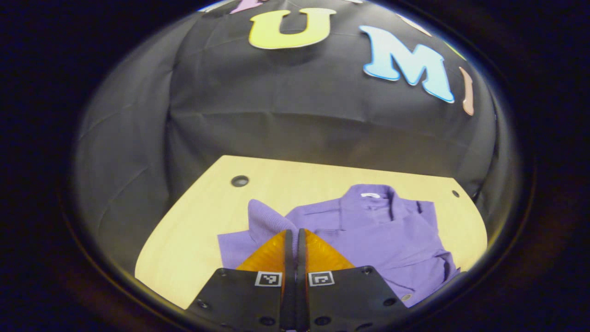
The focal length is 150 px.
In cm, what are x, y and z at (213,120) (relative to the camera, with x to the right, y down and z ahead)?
(-35.3, -23.9, 54.3)

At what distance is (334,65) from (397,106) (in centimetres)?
26.4

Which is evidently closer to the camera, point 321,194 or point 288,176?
point 321,194

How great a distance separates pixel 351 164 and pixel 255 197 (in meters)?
0.37

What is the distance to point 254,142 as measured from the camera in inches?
21.75

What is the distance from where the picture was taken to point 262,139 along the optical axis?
539 millimetres

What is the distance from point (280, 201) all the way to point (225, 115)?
0.45m

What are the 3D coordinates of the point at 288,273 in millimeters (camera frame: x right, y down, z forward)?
(-4, 71, 68)

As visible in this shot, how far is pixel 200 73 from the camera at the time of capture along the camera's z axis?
1.448 feet

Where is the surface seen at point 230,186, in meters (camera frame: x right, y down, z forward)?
(-0.184, 0.058, 0.394)

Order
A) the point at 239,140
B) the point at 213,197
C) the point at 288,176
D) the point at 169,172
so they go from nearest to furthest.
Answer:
the point at 213,197, the point at 288,176, the point at 239,140, the point at 169,172

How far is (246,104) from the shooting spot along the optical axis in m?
0.48

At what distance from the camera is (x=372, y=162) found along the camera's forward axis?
50.3 cm

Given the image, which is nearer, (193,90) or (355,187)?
(355,187)

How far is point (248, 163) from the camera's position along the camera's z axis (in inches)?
20.25

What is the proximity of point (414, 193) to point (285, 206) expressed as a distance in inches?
17.21

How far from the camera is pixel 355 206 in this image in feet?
1.04

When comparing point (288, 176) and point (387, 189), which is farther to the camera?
point (288, 176)

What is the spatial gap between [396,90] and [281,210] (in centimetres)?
56.0

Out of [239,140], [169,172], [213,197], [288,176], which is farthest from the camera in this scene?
[169,172]

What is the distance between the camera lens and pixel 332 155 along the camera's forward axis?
1.690 feet

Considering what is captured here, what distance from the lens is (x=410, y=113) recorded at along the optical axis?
1.230ft

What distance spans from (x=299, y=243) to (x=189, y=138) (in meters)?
0.80
